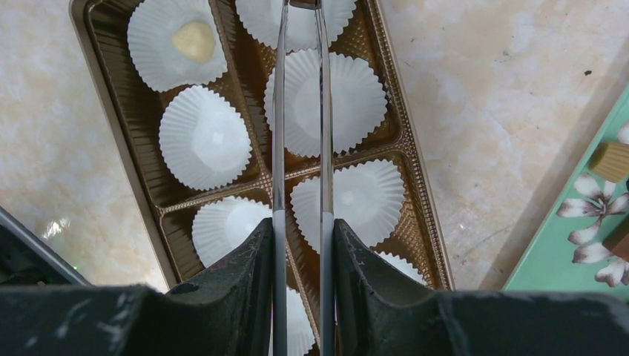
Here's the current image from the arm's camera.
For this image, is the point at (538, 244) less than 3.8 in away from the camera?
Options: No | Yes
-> No
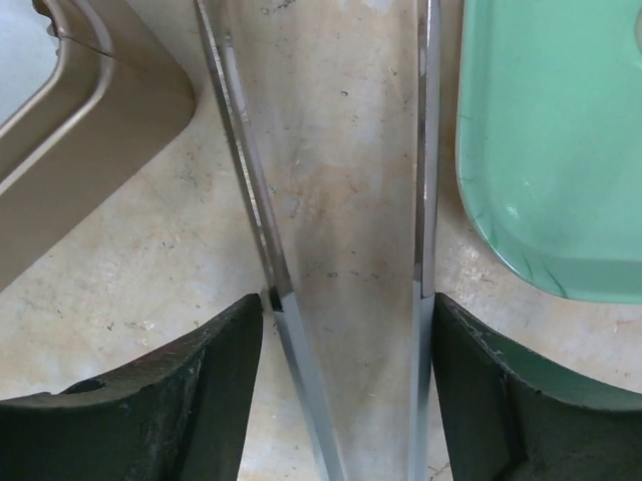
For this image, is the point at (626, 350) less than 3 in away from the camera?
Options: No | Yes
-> No
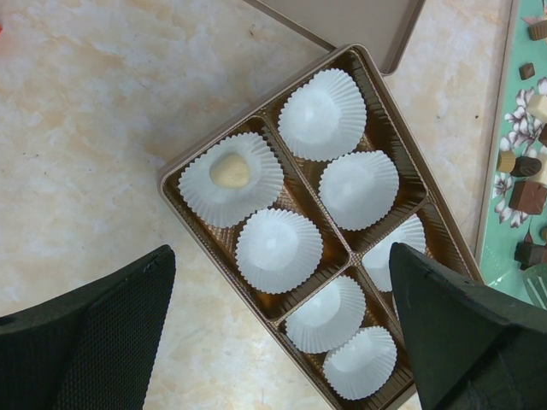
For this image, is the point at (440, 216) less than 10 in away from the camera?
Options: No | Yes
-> No
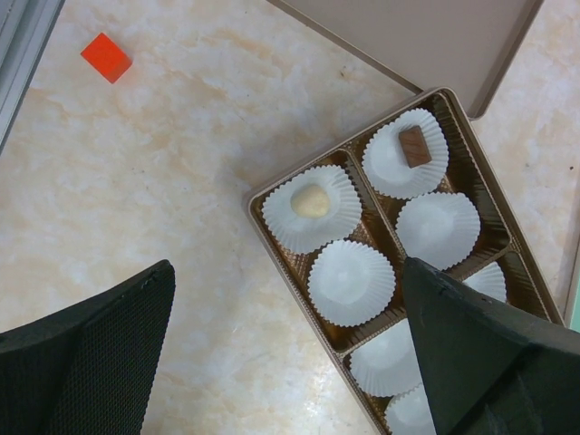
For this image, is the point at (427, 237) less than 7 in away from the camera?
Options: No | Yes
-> No
